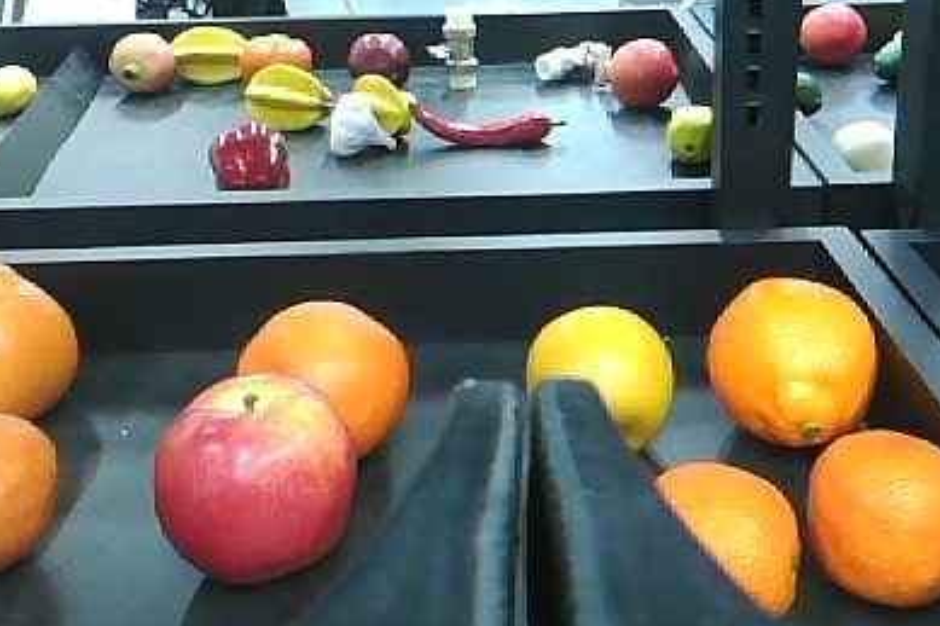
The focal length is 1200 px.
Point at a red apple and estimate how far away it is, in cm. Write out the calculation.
Location: (252, 474)
Opposite edges: (257, 375), (257, 581)
Size in the image = 581 − 375 = 206 px
True size ≈ 9.6 cm
Depth = focal length × true size ÷ size in the image = 1200 × 9.6 ÷ 206 = 55.9 cm
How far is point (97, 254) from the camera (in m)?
0.82
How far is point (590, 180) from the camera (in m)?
1.04
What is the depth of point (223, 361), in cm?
81.6
